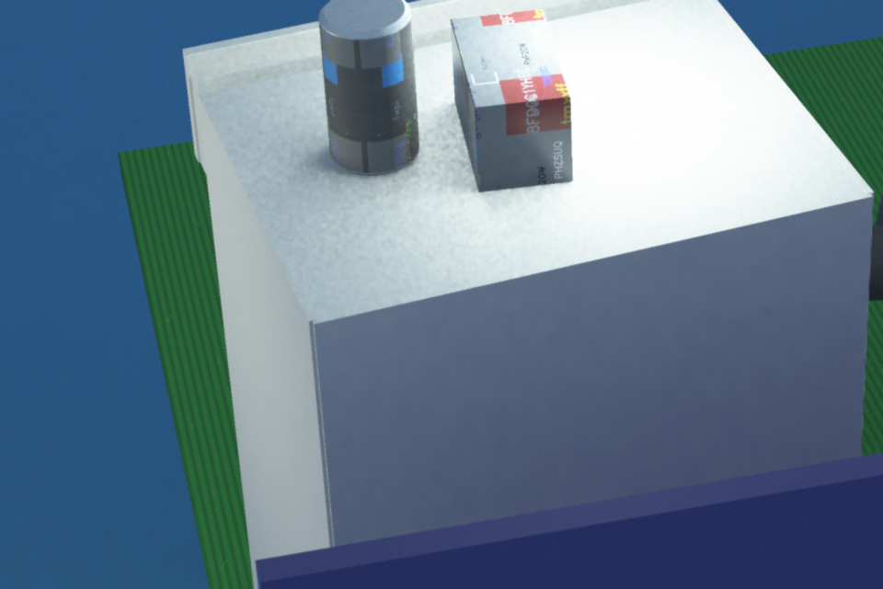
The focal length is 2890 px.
Give me the depth of the surface at (351, 196). Measure in m. Just the number.
Answer: 2.08
Depth estimate for the box located at (511, 100), please. Measure in m. Just the number.
Answer: 2.04
For the surface at (417, 456) and the surface at (189, 535), whose distance to the camera is larger?
Answer: surface at (189, 535)
How far off is the surface at (524, 147) from whoever took this picture? Measure in m. Just the number.
Answer: 2.06
Say which is nearer to the lens: the can located at (370, 85) or the surface at (194, 577).
Answer: can located at (370, 85)
From this vantage point, how far off is the surface at (402, 483)? Measure in m. Just the number.
Answer: 2.06
